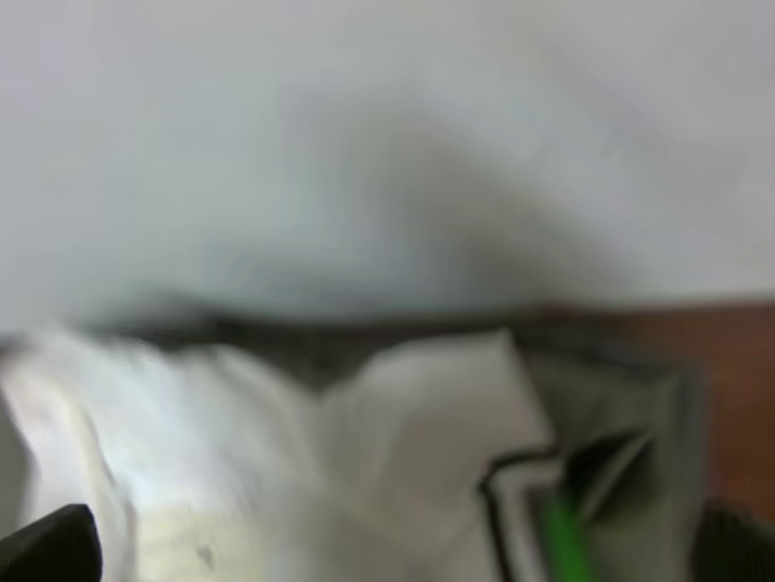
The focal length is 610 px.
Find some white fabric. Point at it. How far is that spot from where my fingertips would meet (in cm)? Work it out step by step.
Where the fingertips would meet: pixel (389, 553), depth ≈ 9.5 cm
White fabric: pixel (281, 499), depth ≈ 20.2 cm
Ahead = object depth − fingertip depth = 20.2 − 9.5 = 10.7 cm
Right of the fingertips ≈ -3.6 cm
Down from the fingertips ≈ 2.1 cm
Distance = √(ahead² + right² + down²) = √(10.7² + (-3.6)² + 2.1²) = 11.5 cm
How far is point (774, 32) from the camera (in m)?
0.23
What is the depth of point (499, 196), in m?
0.29
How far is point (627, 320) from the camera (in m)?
0.38
